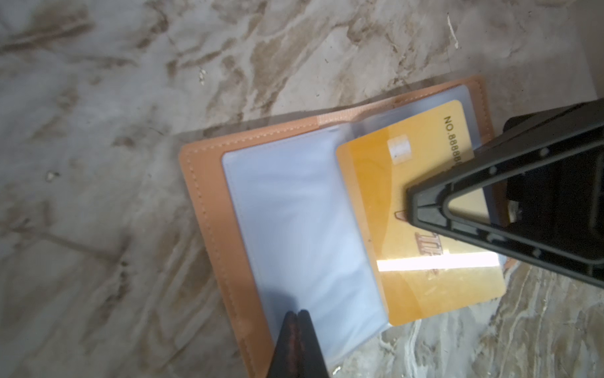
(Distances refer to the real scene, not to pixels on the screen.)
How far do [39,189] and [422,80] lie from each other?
17.9 centimetres

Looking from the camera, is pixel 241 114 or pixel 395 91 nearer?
pixel 241 114

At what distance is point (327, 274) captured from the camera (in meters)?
0.104

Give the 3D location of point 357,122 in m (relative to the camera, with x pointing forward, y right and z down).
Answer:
(0.115, 0.028, -0.031)

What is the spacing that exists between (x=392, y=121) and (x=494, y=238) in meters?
0.068

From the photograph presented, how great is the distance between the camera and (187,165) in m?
0.091

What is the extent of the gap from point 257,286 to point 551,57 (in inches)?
9.58

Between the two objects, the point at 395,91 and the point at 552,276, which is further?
the point at 552,276

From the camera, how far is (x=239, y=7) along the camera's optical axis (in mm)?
102

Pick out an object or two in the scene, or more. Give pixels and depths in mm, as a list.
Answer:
- card holder (205, 202): 92 mm
- gold credit card (395, 182): 107 mm

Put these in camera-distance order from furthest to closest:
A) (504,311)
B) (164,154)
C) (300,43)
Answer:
(504,311), (300,43), (164,154)

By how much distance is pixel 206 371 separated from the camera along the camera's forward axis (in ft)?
0.294

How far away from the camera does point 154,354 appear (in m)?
0.084

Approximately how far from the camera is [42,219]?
0.251 ft

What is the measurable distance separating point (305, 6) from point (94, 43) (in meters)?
0.089

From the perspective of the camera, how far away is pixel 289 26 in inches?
4.26

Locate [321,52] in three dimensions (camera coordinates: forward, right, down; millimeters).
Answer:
(113, 9, -62)

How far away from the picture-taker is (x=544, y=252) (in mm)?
94
